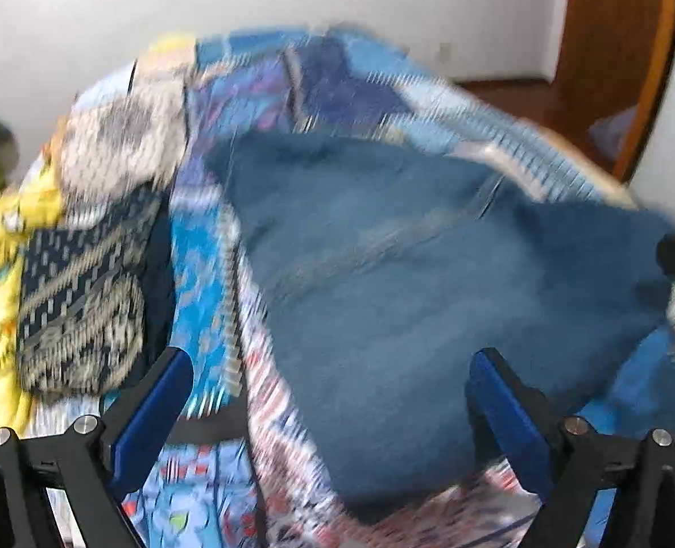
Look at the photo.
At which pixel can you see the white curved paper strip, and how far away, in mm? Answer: I'd need a view that shows the white curved paper strip, and this one doesn't.
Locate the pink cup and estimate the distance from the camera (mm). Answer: I can't answer that: there isn't a pink cup in the photo.
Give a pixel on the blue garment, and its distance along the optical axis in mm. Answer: (388, 274), 201 mm
